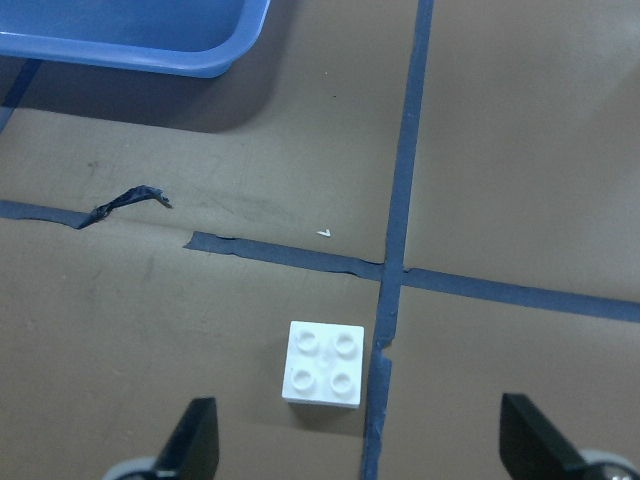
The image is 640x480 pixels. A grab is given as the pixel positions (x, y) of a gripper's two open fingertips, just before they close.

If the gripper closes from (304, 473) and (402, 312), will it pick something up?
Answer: No

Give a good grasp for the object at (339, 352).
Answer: [[263, 362], [385, 374]]

